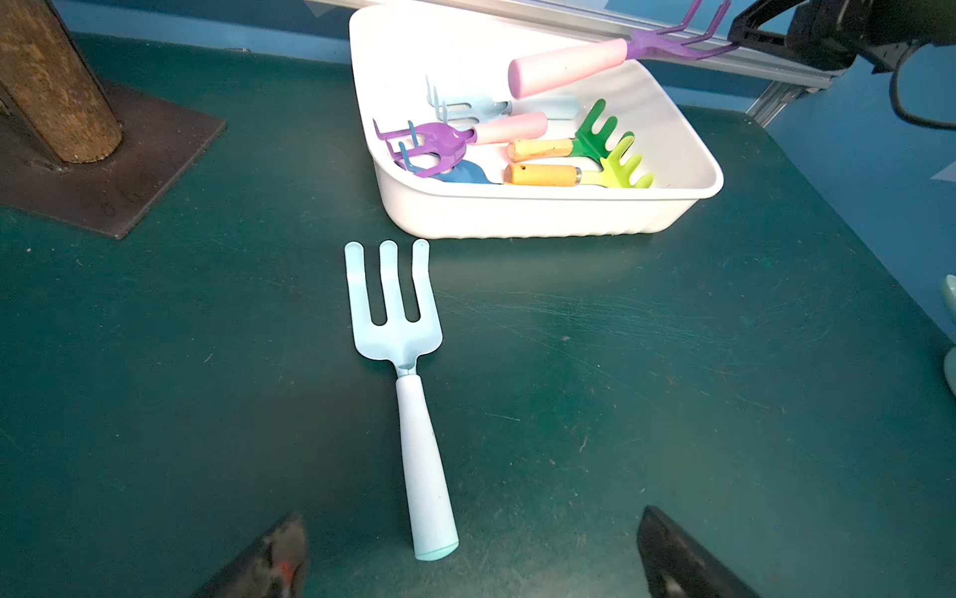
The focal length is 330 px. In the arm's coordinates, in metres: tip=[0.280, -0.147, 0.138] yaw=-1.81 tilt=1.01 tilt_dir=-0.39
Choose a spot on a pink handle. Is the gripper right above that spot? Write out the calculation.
Pink handle: pixel (552, 69)
Going straight down, the gripper lands at: (428, 515)
Offset right in the image ≈ 0.088 m
Offset up in the image ≈ 0.345 m
Image right, in the arm's axes = (cos(yaw), sin(yaw)) = (cos(-1.81), sin(-1.81)) = (-0.237, -0.972)
Image up, in the arm's axes = (-sin(yaw), cos(yaw)) = (0.972, -0.237)
Move = offset right · image right + offset up · image up = 0.088 · (-0.237, -0.972) + 0.345 · (0.972, -0.237) = (0.314, -0.167) m
Goal = tip + move = (0.280, -0.147) + (0.314, -0.167) = (0.594, -0.314) m
Length of the move = √(0.314² + (-0.167)²) = 0.356 m
Lined up (within 0.02 m)? 0.356 ≥ 0.02, so no
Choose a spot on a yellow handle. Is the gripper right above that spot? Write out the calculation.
Yellow handle: pixel (526, 148)
Going straight down, the gripper lands at: (428, 515)
Offset right in the image ≈ 0.082 m
Offset up in the image ≈ 0.317 m
Image right, in the arm's axes = (cos(yaw), sin(yaw)) = (cos(-1.81), sin(-1.81)) = (-0.237, -0.972)
Image up, in the arm's axes = (-sin(yaw), cos(yaw)) = (0.972, -0.237)
Move = offset right · image right + offset up · image up = 0.082 · (-0.237, -0.972) + 0.317 · (0.972, -0.237) = (0.289, -0.155) m
Goal = tip + move = (0.280, -0.147) + (0.289, -0.155) = (0.569, -0.302) m
Length of the move = √(0.289² + (-0.155)²) = 0.328 m
Lined up (within 0.02 m)? 0.328 ≥ 0.02, so no
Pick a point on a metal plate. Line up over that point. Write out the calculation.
Metal plate: pixel (101, 196)
Going straight down, the gripper lands at: (428, 515)
Offset right in the image ≈ -0.247 m
Offset up in the image ≈ 0.191 m
Image right, in the arm's axes = (cos(yaw), sin(yaw)) = (cos(-1.81), sin(-1.81)) = (-0.237, -0.972)
Image up, in the arm's axes = (-sin(yaw), cos(yaw)) = (0.972, -0.237)
Move = offset right · image right + offset up · image up = -0.247 · (-0.237, -0.972) + 0.191 · (0.972, -0.237) = (0.244, 0.195) m
Goal = tip + move = (0.280, -0.147) + (0.244, 0.195) = (0.524, 0.048) m
Length of the move = √(0.244² + 0.195²) = 0.312 m
Lined up to begin with (within 0.02 m)? 0.312 ≥ 0.02, so no
